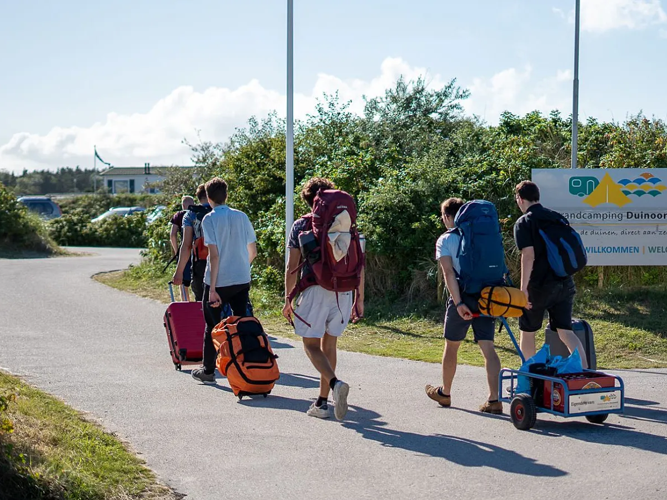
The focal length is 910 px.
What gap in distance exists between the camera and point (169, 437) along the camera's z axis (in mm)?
6314

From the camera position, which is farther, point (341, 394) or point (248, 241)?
point (248, 241)

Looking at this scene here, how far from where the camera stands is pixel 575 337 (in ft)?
24.0

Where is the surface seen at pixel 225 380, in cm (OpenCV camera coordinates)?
(-99, 120, 847)

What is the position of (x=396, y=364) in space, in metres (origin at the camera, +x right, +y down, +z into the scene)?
(0.65, 1.19, 9.43)

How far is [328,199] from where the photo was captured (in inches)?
261

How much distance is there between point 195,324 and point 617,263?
20.4 ft

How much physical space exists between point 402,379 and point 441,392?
1377 millimetres

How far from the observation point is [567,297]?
7.26 meters

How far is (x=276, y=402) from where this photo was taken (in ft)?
24.5

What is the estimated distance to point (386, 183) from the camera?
14.1 meters

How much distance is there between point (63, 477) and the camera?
4.94 m

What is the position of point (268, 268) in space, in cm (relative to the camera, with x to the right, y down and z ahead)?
(-107, 31, 1505)

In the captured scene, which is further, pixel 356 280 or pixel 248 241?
pixel 248 241

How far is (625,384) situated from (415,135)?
478 inches

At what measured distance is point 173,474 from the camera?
5487 millimetres

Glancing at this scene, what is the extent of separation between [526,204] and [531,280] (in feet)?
2.01

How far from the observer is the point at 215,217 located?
797 centimetres

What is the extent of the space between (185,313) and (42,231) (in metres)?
23.3

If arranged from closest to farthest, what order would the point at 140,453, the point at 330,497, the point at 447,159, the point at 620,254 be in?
the point at 330,497 → the point at 140,453 → the point at 620,254 → the point at 447,159

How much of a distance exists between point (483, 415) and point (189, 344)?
125 inches

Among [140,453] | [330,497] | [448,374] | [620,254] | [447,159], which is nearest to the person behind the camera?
[330,497]

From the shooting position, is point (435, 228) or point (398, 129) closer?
point (435, 228)
